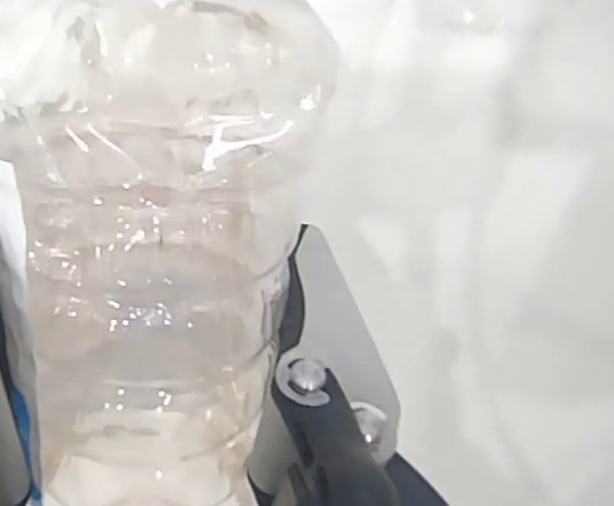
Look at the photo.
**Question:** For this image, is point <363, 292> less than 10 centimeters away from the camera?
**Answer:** no

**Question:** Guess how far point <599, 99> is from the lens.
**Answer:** I'd estimate 17 centimeters.

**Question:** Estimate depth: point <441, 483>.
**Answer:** It's about 20 centimeters away.

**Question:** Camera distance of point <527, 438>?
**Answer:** 20 centimeters.

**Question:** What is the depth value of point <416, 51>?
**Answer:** Maybe 16 centimeters.

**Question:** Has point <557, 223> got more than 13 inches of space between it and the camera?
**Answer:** no

